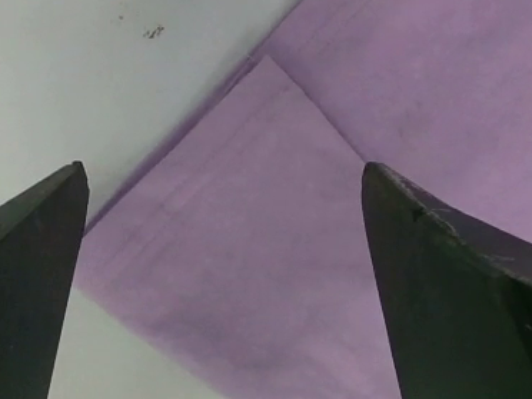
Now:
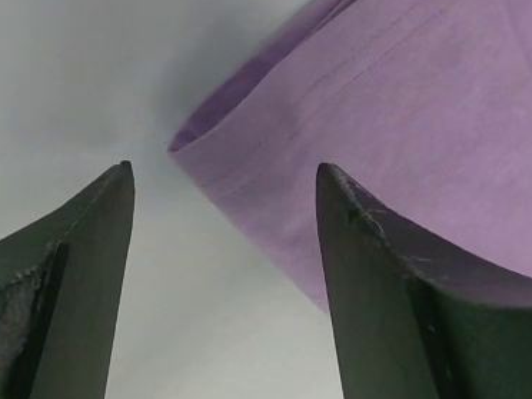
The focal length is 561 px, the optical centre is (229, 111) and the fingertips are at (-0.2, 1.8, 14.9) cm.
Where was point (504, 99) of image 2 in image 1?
[340, 192]
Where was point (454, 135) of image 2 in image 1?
[295, 228]
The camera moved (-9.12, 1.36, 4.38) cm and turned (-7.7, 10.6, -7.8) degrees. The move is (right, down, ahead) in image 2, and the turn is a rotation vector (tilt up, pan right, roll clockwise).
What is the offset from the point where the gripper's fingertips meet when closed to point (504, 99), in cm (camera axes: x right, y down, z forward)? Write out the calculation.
Same point in image 1: (340, 192)
Lens distortion: small
With the camera's turn undone = (340, 192) rotated by (7.7, -10.6, 7.8) degrees = (228, 122)
Parallax in x = 228 − 504 = -276 px
Pixels from centre = 228 − 229 = -1 px
Depth = (focal length × move right − pixels from centre × move ahead) / parallax = (561 × (-9.12) − (-1) × 4.38) / (-276) = (-5116.32 − (-4.38)) / (-276) = -5111.94 / (-276) = 18.5 cm
Right of the camera = (x − centre x) × depth / focal length = (504 − 229) × 18.5 / 561 = 9.1 cm
Down from the camera = (y − centre y) × depth / focal length = (99 − 111) × 18.5 / 561 = -0.4 cm
Offset = (right, down, depth) − fingertips = (9.1, -0.4, 18.5) − (-0.2, 1.8, 14.9) = (9.3, -2.2, 3.6) cm
Between the fingers? no
